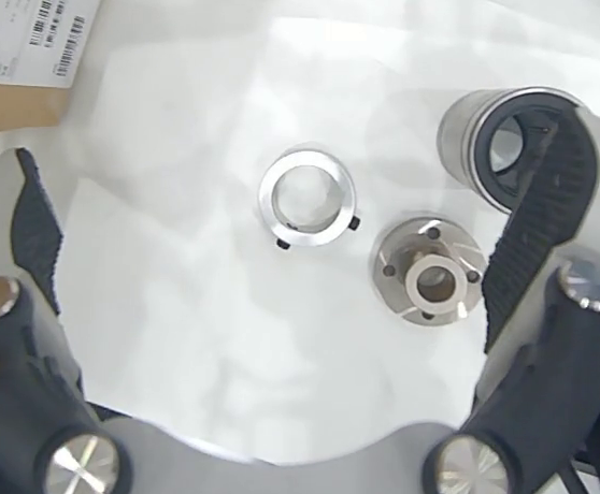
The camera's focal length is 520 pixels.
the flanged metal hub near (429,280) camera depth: 28 cm
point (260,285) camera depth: 30 cm
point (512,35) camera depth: 24 cm
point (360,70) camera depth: 26 cm
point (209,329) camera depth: 31 cm
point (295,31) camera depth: 26 cm
